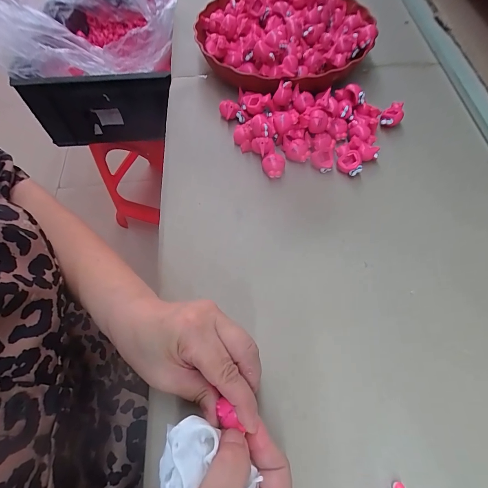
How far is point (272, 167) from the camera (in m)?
0.34
